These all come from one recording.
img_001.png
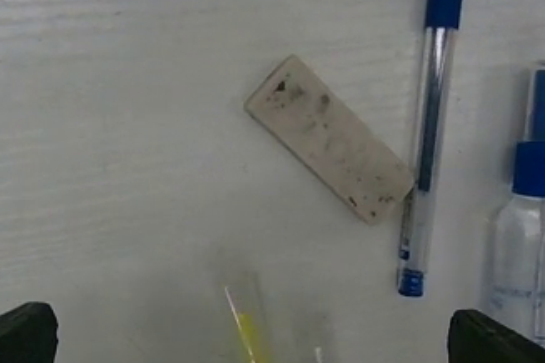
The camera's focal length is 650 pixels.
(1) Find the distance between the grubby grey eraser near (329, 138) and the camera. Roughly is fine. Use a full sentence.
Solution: The depth of the grubby grey eraser near (329, 138) is 191 mm.
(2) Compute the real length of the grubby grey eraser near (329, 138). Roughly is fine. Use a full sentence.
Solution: End to end, the grubby grey eraser near (329, 138) spans about 55 mm.
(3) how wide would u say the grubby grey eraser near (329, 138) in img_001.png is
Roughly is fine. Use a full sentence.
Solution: In reality, the grubby grey eraser near (329, 138) in img_001.png is 21 mm wide.
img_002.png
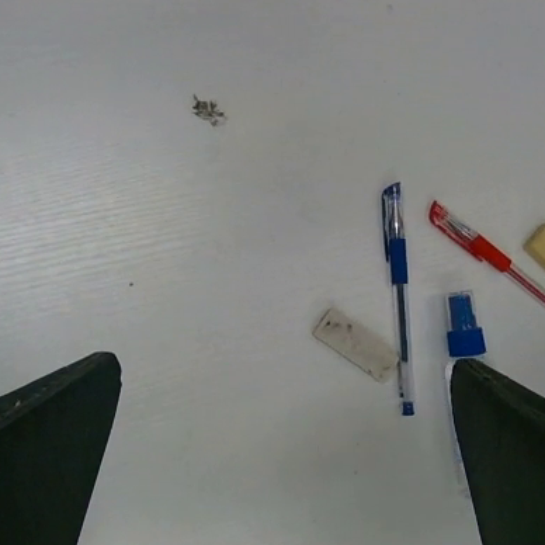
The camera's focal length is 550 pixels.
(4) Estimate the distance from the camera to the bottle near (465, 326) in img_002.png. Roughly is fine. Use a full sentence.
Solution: Relative to the camera, the bottle near (465, 326) in img_002.png sits at a depth of 338 mm.
